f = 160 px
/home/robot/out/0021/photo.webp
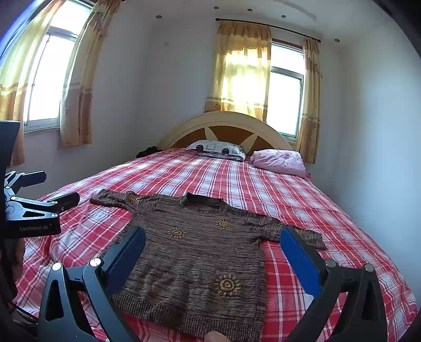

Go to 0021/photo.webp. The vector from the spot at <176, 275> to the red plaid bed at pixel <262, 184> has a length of 0.85 metres.
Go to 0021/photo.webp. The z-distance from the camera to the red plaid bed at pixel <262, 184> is 1.02 metres.
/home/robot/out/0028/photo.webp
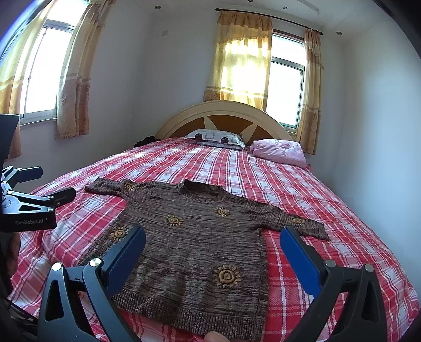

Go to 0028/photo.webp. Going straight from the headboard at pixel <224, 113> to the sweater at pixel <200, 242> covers 1.80 metres.
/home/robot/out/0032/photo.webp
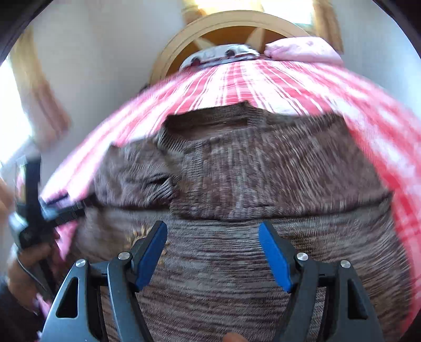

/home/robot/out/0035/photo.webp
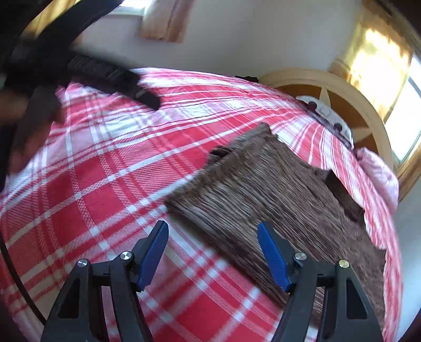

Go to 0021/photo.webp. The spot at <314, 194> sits 0.97 metres from the camera.
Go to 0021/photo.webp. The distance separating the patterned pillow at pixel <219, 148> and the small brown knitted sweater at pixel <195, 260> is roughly 1.46 metres.
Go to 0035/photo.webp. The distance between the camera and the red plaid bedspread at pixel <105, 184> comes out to 0.13 metres.
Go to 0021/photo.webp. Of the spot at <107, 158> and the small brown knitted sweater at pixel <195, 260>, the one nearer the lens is the small brown knitted sweater at pixel <195, 260>.
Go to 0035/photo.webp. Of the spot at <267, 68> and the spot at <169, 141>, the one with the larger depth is the spot at <267, 68>.
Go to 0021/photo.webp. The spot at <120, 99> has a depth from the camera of 1.65 metres.
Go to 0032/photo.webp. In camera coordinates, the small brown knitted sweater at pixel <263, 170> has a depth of 0.17 metres.
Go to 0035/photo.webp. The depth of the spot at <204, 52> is 1.25 metres.
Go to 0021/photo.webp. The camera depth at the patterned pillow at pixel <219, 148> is 1.70 metres.
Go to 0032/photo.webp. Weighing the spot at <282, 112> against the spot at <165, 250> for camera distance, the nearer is the spot at <165, 250>.
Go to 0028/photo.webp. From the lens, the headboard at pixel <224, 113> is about 1.86 metres away.
